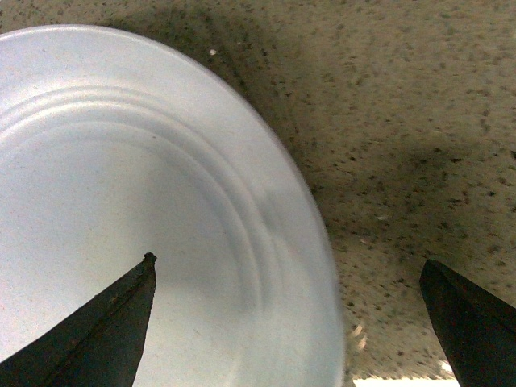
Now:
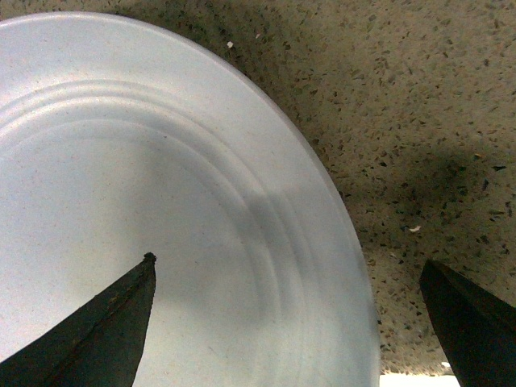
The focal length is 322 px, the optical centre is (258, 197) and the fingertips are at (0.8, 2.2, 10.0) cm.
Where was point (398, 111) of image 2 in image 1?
[365, 110]
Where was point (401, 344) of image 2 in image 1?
[372, 324]
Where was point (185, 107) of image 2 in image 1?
[171, 109]
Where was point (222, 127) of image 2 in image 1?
[205, 128]
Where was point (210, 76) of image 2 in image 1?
[194, 82]
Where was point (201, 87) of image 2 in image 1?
[186, 92]
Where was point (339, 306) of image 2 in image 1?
[311, 293]
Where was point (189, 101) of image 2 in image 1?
[175, 104]
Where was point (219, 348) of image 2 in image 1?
[205, 331]
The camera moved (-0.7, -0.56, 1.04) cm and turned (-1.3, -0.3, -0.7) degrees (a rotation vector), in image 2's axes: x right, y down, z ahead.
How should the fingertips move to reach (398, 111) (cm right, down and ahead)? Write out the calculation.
In image 1: (365, 110)
Lens distortion: small
Without the rotation = (365, 110) rotated by (1.3, 0.3, 0.7) degrees = (369, 103)
Shift in x = 369 − 398 = -29 px
Pixels from centre = 369 − 258 = 111 px
Depth = (focal length × move right − pixels from centre × move ahead) / shift = (322 × (-0.7) − 111 × 1.04) / (-29) = (-225.4 − 115.44) / (-29) = -340.84 / (-29) = 11.8 cm
Right of the camera = (x − centre x) × depth / focal length = (398 − 258) × 11.8 / 322 = 5.1 cm
Down from the camera = (y − centre y) × depth / focal length = (111 − 197) × 11.8 / 322 = -3.2 cm
Offset = (right, down, depth) − fingertips = (5.1, -3.2, 11.8) − (0.8, 2.2, 10.0) = (4.3, -5.4, 1.8) cm
Is that point where the fingertips would close? no
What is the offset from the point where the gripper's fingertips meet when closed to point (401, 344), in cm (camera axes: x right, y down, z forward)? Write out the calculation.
In image 1: (372, 324)
Lens distortion: small
Without the rotation = (372, 324) rotated by (1.3, 0.3, 0.7) degrees = (371, 317)
Shift in x = 371 − 401 = -30 px
Pixels from centre = 371 − 258 = 113 px
Depth = (focal length × move right − pixels from centre × move ahead) / shift = (322 × (-0.7) − 113 × 1.04) / (-30) = (-225.4 − 117.52) / (-30) = -342.92 / (-30) = 11.4 cm
Right of the camera = (x − centre x) × depth / focal length = (401 − 258) × 11.4 / 322 = 5.1 cm
Down from the camera = (y − centre y) × depth / focal length = (344 − 197) × 11.4 / 322 = 5.2 cm
Offset = (right, down, depth) − fingertips = (5.1, 5.2, 11.4) − (0.8, 2.2, 10.0) = (4.3, 3.0, 1.4) cm
Is that point where the fingertips would close? no
